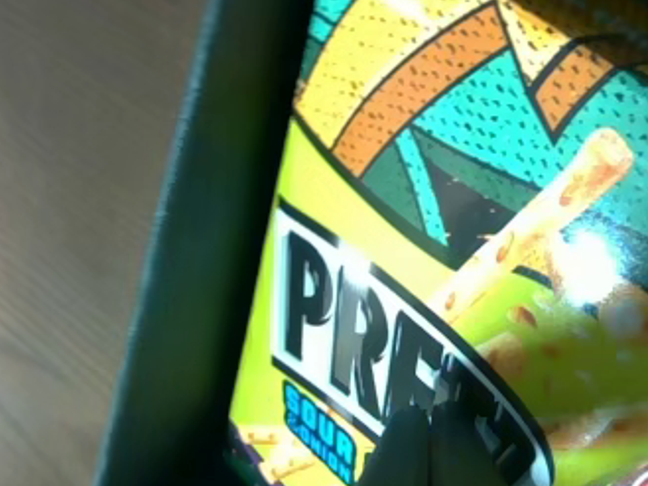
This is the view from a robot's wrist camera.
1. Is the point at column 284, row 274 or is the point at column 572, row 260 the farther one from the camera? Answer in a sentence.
Ranking the point at column 284, row 274 and the point at column 572, row 260 by depth, the farther comes out as the point at column 284, row 274.
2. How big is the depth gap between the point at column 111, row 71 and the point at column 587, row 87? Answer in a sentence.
From the viewpoint, the point at column 111, row 71 is farther than the point at column 587, row 87 by approximately 5.3 inches.
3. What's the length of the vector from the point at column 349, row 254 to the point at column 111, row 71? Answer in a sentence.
As the crow flies, the point at column 349, row 254 to the point at column 111, row 71 is 5.4 inches.
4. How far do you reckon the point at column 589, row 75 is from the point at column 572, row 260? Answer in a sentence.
The segment joining the point at column 589, row 75 and the point at column 572, row 260 has a length of 1.0 inches.
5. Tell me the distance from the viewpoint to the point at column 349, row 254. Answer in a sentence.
Looking through the camera, the point at column 349, row 254 is about 4.5 inches away.
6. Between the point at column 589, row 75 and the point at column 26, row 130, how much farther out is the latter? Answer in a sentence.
The depth of the point at column 26, row 130 exceeds that of the point at column 589, row 75 by 6.8 inches.
